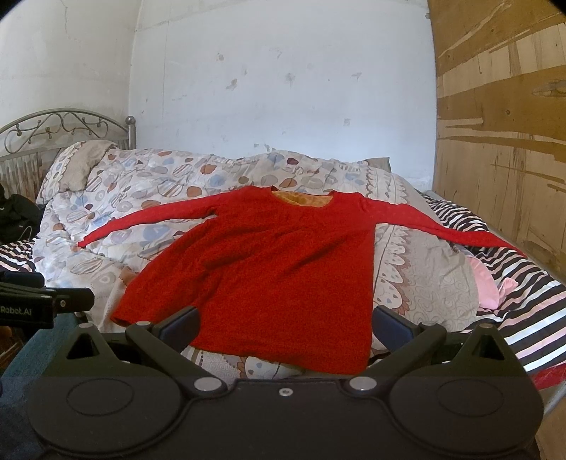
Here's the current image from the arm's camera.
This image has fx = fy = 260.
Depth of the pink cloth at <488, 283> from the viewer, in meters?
0.346 m
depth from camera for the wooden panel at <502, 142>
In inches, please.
27.4 in
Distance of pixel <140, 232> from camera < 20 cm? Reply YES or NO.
NO
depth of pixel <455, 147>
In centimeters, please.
114.6 cm
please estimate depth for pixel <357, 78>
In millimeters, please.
1401 mm
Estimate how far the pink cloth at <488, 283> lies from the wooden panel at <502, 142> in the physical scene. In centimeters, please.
74.9 cm
